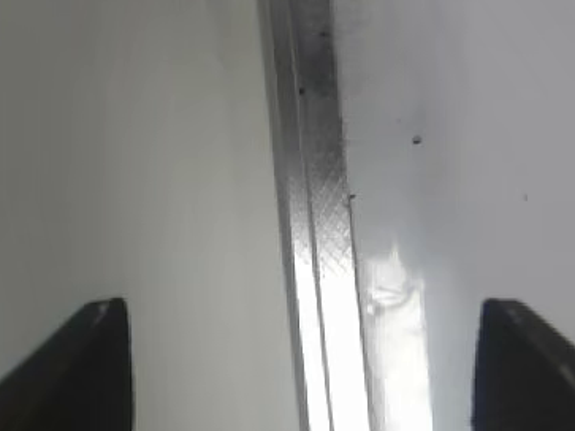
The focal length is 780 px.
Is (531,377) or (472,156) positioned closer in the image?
(531,377)

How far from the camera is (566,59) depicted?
8.01 inches

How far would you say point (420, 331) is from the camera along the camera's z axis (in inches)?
8.50

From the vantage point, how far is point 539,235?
0.212m

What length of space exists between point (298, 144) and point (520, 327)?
0.109m

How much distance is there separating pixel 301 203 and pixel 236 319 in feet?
0.120

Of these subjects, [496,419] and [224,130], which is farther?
[224,130]

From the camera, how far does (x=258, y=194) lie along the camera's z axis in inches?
8.23

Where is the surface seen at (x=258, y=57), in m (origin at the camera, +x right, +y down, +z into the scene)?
(-0.007, -0.041, 0.202)

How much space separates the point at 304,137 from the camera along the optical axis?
20.6 centimetres

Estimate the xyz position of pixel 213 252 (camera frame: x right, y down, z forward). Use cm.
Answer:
(-2.0, 1.0, 21.1)

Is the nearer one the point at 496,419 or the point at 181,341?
the point at 496,419

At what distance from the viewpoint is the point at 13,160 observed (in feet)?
0.674

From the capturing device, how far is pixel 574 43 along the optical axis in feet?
0.665

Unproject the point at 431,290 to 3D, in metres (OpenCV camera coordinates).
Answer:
(0.039, 0.020, 0.214)

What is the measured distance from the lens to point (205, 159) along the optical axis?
206 millimetres

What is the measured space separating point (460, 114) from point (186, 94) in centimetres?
7.3

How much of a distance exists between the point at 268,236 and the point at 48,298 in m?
0.062

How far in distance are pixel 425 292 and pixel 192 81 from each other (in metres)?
0.084

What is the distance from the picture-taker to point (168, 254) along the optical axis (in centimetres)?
21.1
